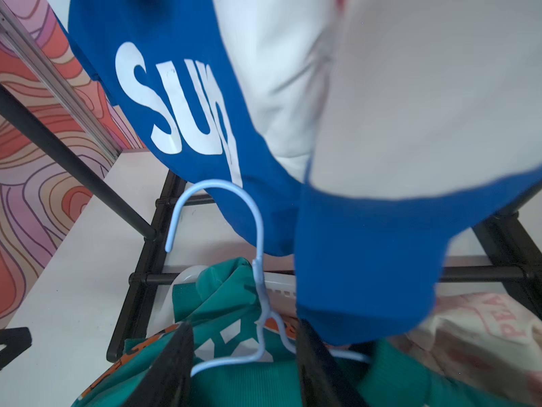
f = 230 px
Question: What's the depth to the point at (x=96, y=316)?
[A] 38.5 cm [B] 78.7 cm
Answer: A

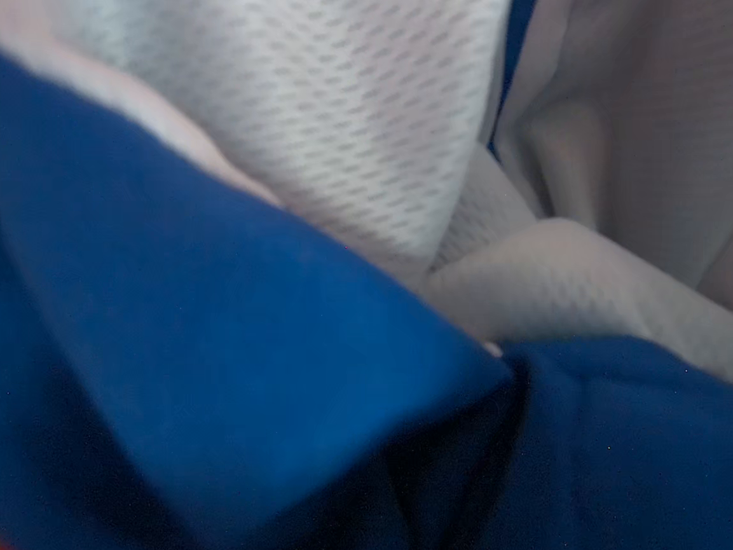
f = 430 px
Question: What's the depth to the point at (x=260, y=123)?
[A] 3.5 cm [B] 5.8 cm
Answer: B

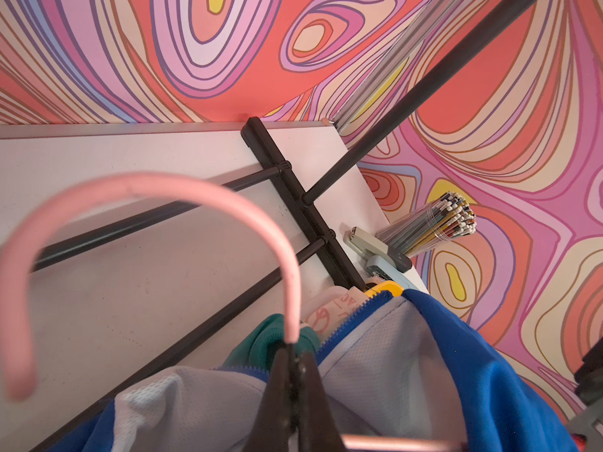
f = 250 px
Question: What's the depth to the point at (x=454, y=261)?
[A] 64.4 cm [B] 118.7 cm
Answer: A

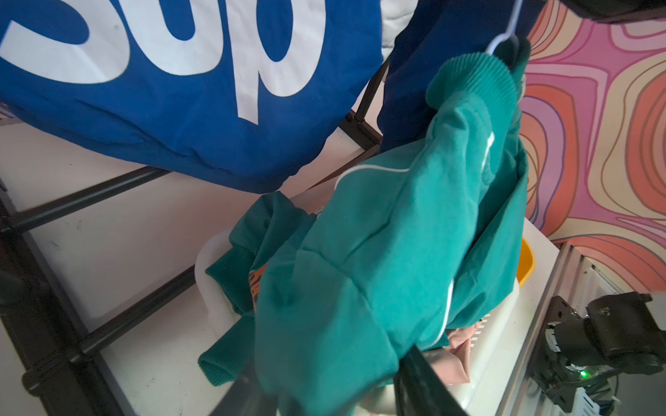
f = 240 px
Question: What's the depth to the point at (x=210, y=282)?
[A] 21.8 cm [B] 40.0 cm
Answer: A

